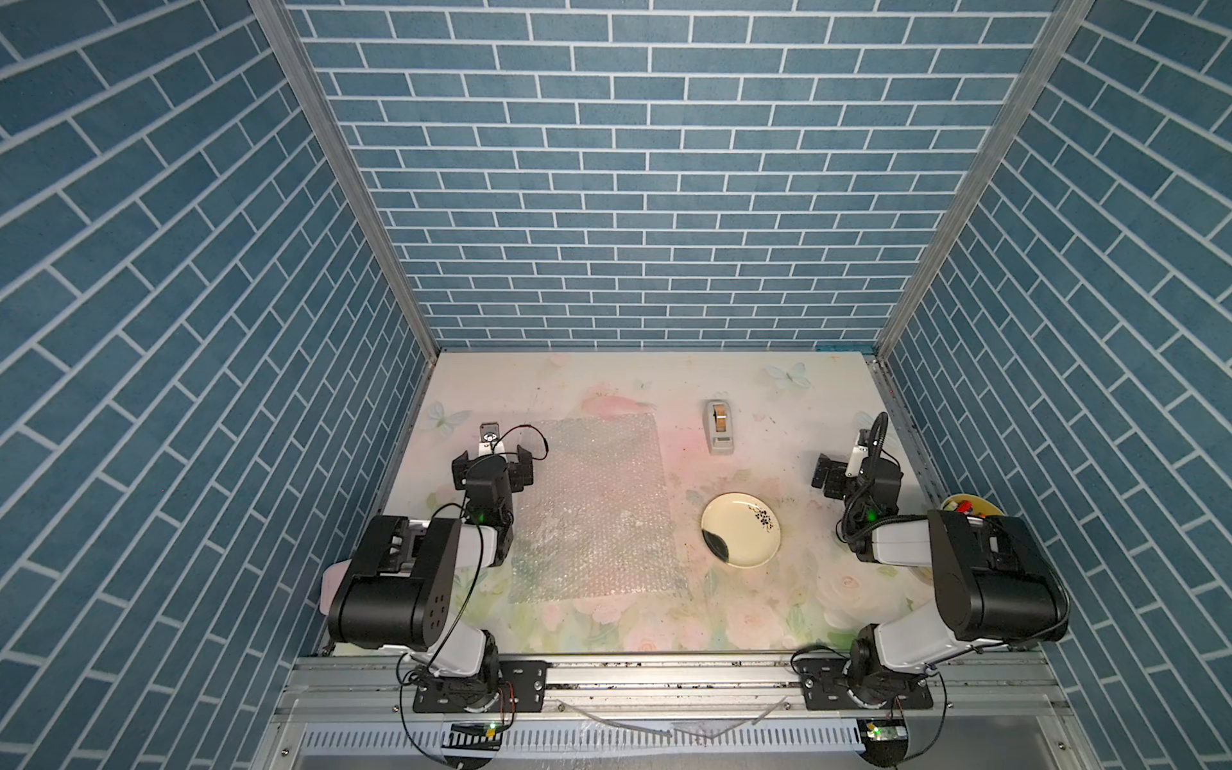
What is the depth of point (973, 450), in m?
0.946
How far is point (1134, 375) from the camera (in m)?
0.634
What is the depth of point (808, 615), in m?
0.827
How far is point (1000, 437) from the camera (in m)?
0.870
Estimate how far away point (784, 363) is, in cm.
122.0
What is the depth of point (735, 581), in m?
0.865
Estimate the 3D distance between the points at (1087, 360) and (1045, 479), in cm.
20.2
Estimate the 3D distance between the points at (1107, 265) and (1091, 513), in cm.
35.8
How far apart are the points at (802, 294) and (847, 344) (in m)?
0.241
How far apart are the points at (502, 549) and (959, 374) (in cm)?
95.0
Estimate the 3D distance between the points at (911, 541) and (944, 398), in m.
0.560
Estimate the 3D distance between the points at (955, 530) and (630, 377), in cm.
79.5
